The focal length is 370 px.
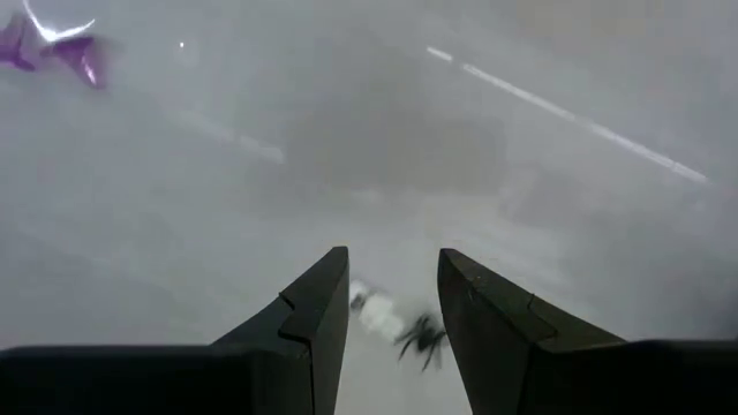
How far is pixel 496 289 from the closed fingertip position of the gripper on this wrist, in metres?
0.034

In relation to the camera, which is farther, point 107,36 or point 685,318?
point 685,318

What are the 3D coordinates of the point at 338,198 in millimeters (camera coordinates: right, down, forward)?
(-14, -3, 178)

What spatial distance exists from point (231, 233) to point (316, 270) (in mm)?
111

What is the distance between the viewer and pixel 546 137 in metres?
0.166

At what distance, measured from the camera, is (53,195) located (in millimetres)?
184

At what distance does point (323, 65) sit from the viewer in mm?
162

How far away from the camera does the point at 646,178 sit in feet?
0.556

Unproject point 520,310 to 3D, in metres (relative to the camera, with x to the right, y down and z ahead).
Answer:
(0.028, 0.019, 0.070)

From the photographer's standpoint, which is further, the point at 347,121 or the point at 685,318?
the point at 685,318

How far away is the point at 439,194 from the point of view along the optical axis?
0.176 meters

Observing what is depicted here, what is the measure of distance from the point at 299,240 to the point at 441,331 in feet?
0.282

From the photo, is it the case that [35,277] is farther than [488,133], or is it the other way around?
[35,277]

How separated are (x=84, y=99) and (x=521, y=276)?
0.222m

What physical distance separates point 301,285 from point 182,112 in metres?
0.128

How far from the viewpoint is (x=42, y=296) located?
0.659ft

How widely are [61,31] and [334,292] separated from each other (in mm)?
178

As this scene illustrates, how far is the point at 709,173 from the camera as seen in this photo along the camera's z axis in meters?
0.168

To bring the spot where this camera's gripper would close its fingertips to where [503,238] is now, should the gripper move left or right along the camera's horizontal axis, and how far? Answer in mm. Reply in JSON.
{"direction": "right", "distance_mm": 54}

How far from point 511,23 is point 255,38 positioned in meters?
0.107

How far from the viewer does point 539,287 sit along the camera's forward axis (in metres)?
0.187

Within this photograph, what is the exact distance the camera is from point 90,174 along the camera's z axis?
0.180 metres

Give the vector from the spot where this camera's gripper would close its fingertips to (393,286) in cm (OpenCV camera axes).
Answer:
(0.2, 2.2, 7.9)

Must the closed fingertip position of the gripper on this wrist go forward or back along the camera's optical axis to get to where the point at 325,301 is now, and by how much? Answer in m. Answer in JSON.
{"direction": "back", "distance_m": 0.036}

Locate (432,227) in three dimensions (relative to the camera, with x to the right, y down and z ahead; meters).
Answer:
(0.031, 0.010, 0.180)
